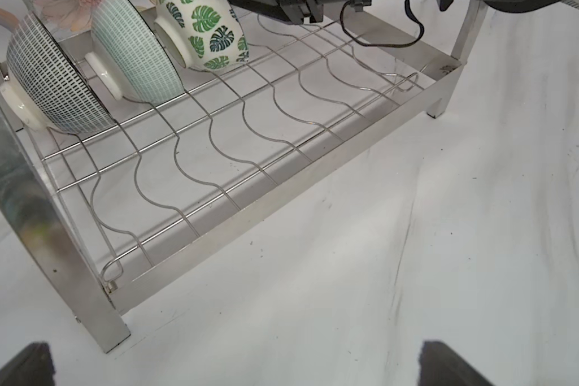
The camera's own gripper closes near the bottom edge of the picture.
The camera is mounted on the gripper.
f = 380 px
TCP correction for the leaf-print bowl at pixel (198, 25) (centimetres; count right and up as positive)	-3, 2
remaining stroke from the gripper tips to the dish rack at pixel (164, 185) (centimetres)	25
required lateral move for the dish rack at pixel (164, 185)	left
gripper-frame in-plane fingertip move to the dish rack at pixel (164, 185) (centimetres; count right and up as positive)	-7, -11
